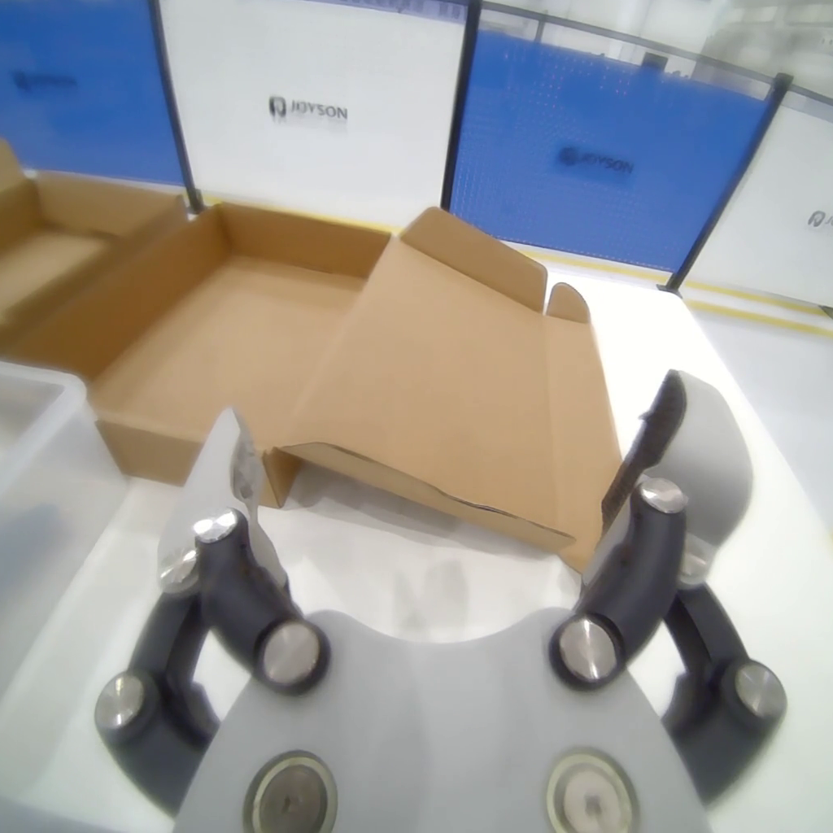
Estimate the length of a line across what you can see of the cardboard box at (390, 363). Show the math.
Real size: about 48.8 cm
Edges: (75, 298), (609, 409)
Size in the image = sqrt((609 - 75)^2 + (409 - 298)^2) = 545 px
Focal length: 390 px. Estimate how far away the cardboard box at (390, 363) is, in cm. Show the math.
Distance from the camera = focal length * real size / size in the image = 390 * 48.8 / 545 = 34.9 cm
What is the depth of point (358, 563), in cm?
25.8
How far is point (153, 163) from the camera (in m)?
2.207
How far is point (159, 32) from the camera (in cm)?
176.8
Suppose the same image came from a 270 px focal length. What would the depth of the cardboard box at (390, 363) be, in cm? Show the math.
Distance from the camera = focal length * real size / size in the image = 270 * 48.8 / 545 = 24.2 cm
